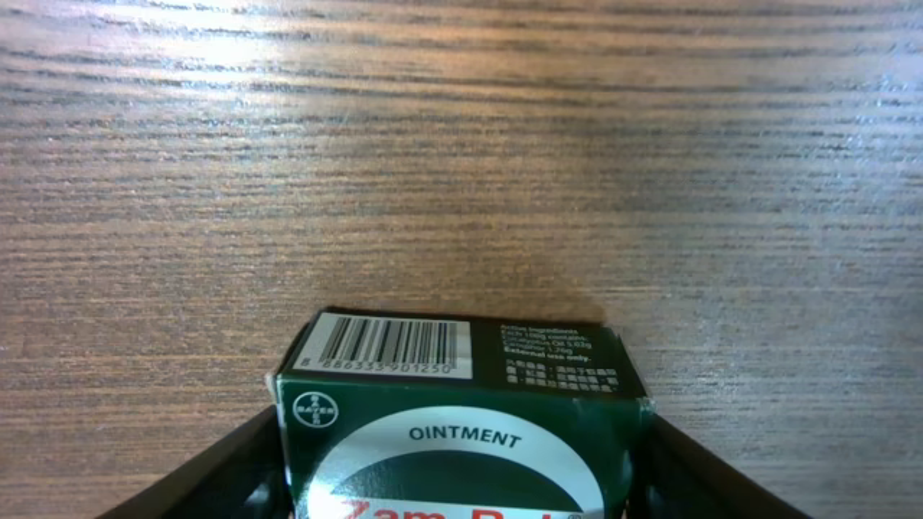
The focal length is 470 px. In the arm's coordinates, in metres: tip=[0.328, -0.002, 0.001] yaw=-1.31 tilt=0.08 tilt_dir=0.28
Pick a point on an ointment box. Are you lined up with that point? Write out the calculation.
Ointment box: at (459, 434)
Spot straight below the gripper: (458, 426)
Error right in the picture ≈ 0.000 m
Error up in the picture ≈ 0.012 m
Picture right, in the arm's axes = (cos(yaw), sin(yaw)) = (cos(-1.31), sin(-1.31)) = (0.258, -0.966)
Picture up, in the arm's axes = (-sin(yaw), cos(yaw)) = (0.966, 0.258)
Move = error right * picture right + error up * picture up = 0.000 * (0.258, -0.966) + 0.012 * (0.966, 0.258) = (0.012, 0.003) m
Goal = tip + move = (0.328, -0.002) + (0.012, 0.003) = (0.340, 0.001) m
Length of the move = sqrt(0.012^2 + 0.003^2) = 0.012 m
Lined up (within 0.02 m)? 0.012 < 0.02, so yes
